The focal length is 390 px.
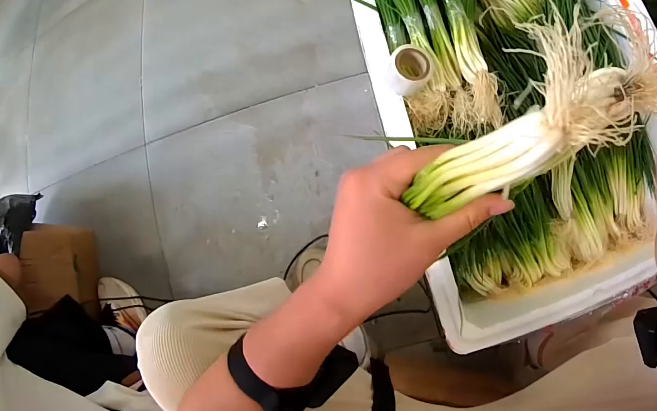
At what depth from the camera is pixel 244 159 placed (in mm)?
861

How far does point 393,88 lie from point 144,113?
71.7cm

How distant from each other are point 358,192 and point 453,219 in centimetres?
6.0

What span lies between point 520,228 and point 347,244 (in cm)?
37.8

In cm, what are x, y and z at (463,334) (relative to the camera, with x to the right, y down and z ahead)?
(17.0, 17.5, 47.0)

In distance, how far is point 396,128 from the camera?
0.506 m

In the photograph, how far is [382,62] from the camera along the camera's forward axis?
1.663 ft

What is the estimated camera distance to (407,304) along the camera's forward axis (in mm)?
775

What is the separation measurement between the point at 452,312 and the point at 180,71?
84.3 cm

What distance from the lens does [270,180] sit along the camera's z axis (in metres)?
0.847

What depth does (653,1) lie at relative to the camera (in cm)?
49.9

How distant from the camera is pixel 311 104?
2.741ft

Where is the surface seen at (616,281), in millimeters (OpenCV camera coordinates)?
(404, 123, 436)

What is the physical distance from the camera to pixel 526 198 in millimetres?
494

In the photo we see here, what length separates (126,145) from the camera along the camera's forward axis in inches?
35.76

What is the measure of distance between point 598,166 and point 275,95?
0.683m

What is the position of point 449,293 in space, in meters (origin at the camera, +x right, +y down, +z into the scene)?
(0.153, 0.117, 0.478)
